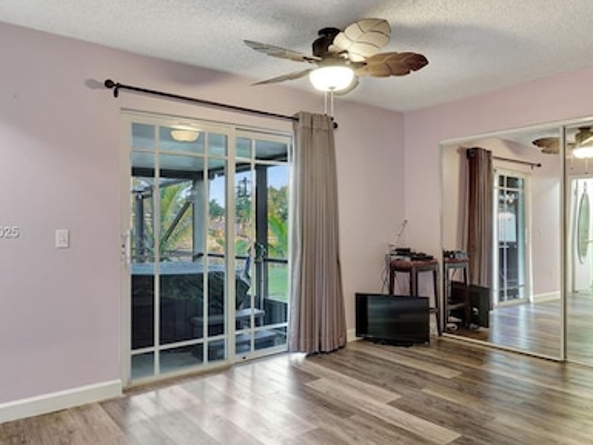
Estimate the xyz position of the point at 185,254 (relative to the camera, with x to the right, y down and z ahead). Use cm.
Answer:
(-90, 27, 372)

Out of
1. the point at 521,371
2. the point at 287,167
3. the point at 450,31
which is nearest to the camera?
the point at 450,31

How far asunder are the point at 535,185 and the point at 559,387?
1.88 meters

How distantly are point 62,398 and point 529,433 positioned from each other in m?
2.97

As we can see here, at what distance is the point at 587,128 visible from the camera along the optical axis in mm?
3812

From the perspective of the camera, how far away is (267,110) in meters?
4.14

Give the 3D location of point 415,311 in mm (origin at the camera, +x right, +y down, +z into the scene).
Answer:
(1192, 897, 4438)

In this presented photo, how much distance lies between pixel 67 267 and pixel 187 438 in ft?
4.71

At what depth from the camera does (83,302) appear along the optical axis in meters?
3.19

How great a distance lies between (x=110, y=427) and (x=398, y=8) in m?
3.08

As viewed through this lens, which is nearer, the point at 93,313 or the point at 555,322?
the point at 93,313

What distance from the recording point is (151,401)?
315 cm

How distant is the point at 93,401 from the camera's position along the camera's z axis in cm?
317

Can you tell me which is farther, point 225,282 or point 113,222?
point 225,282

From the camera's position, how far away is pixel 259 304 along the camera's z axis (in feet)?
13.8

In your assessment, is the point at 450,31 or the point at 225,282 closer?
the point at 450,31

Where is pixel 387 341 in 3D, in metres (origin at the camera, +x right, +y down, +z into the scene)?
(0.93, 1.21, 4.53)

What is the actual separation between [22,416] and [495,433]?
2.93 meters

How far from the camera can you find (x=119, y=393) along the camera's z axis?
10.8 ft

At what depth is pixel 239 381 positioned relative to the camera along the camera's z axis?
353 centimetres

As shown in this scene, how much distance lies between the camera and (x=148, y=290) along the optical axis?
354cm

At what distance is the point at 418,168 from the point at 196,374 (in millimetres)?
3223

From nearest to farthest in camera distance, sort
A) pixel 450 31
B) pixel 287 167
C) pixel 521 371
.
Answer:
pixel 450 31
pixel 521 371
pixel 287 167
